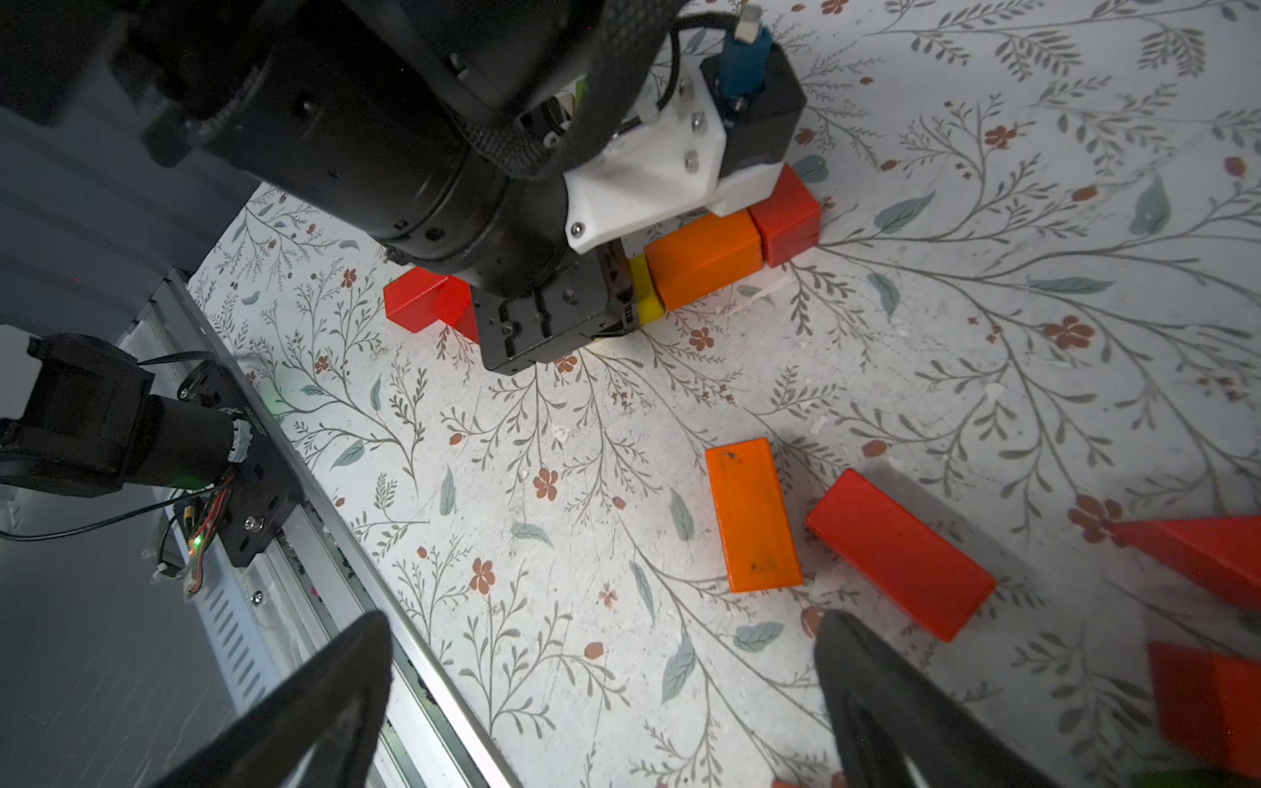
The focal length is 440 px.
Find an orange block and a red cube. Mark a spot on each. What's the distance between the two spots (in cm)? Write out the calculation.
Orange block: pixel (759, 548), depth: about 18.9 cm
Red cube: pixel (785, 215), depth: about 23.1 cm
Gap across the image: about 15.1 cm
Depth gap = 23.1 - 18.9 = 4.2 cm
Distance = sqrt(gap across the image^2 + depth gap^2) = sqrt(15.1^2 + 4.2^2) = 15.7 cm
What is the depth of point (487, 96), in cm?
11.2
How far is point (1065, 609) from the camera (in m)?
0.172
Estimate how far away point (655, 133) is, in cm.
16.9
